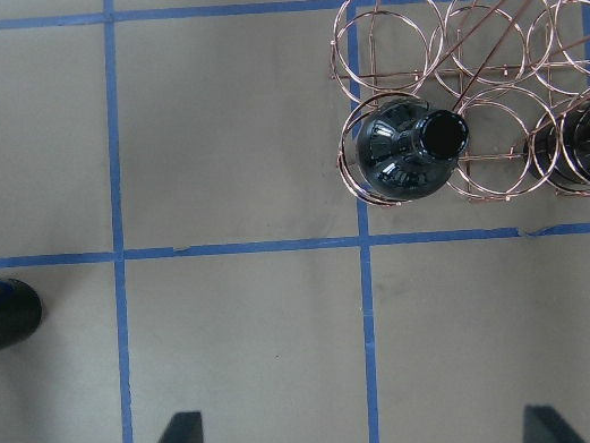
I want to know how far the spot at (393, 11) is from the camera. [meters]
0.529

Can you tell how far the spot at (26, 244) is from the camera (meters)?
0.542

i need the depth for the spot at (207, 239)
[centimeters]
53.2

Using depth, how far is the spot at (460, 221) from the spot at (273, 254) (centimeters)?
19.0

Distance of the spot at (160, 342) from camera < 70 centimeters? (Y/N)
Y

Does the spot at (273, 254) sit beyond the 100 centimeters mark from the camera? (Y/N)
N

